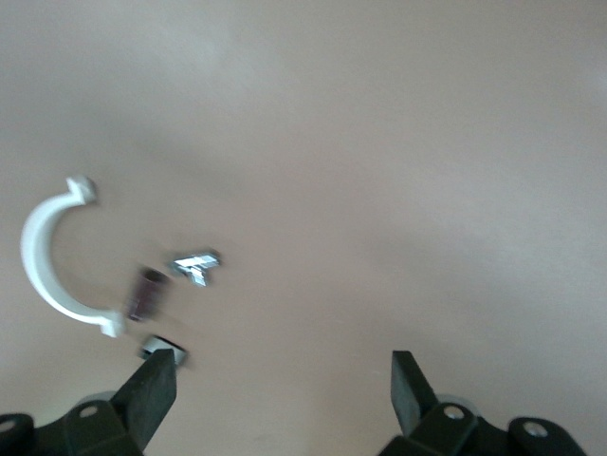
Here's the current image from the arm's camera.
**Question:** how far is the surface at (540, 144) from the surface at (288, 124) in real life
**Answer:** 0.280 metres

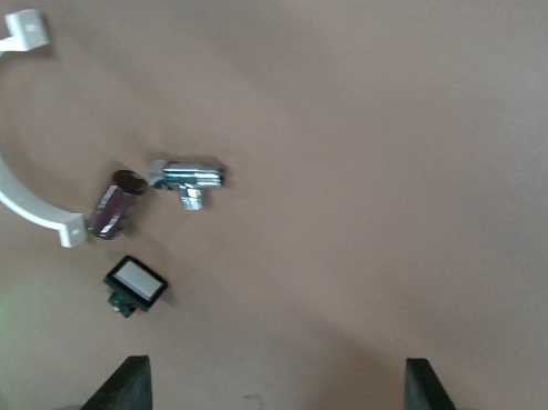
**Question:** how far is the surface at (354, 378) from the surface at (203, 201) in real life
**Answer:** 0.228 metres

